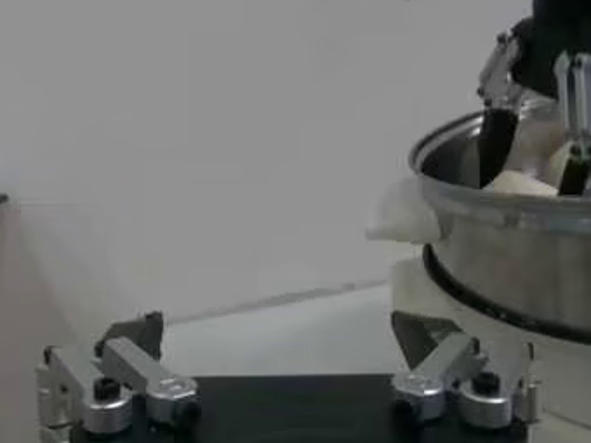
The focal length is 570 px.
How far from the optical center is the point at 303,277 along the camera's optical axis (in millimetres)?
731

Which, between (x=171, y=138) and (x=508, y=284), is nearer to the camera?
(x=508, y=284)

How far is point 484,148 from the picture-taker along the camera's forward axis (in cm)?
40.3

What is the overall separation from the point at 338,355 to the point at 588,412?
0.314 metres

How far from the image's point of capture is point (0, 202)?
0.706 metres

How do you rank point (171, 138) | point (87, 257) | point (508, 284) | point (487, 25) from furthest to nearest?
1. point (87, 257)
2. point (171, 138)
3. point (487, 25)
4. point (508, 284)

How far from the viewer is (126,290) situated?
74.5 cm

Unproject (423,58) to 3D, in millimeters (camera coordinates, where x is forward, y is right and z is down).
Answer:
(644, 142, -184)

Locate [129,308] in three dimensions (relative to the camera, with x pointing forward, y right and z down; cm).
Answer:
(75.3, -22.2, 11.5)

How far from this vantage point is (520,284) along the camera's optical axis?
299 millimetres

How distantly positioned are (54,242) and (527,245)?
61.5cm

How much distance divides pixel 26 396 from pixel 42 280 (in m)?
0.185

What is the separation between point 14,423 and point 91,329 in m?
0.205

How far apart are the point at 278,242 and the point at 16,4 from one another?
42.7 centimetres

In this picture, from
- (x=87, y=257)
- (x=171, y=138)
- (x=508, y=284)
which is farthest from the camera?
(x=87, y=257)

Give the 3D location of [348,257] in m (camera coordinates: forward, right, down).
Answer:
(0.721, 0.064, 0.044)

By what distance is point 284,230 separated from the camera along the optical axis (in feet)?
2.338

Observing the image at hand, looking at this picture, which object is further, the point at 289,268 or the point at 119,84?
the point at 289,268

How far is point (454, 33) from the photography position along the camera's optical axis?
0.634 m

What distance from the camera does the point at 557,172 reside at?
0.438 metres

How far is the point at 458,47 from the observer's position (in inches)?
25.17

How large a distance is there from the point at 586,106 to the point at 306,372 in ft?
1.217

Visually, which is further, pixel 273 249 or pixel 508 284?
pixel 273 249
